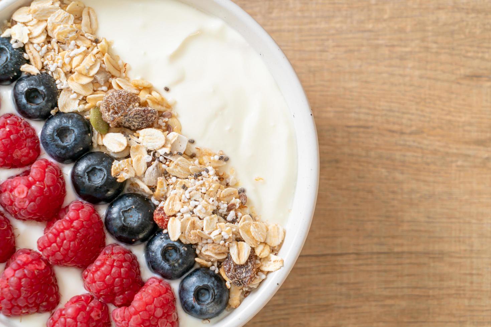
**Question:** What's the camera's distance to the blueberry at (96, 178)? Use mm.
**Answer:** ~203 mm

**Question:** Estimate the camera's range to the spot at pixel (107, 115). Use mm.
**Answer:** ~204 mm

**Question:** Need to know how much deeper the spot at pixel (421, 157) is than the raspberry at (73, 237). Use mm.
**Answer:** ~62 mm

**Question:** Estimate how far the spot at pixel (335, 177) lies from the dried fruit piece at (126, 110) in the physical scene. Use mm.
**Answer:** ~91 mm

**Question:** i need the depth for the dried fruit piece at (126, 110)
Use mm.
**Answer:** ~205 mm

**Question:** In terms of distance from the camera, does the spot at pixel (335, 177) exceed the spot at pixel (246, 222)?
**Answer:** Yes

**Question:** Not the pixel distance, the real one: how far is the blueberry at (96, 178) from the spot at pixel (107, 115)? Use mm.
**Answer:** ~20 mm

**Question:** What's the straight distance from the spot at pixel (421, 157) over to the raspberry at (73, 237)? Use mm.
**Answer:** ~137 mm

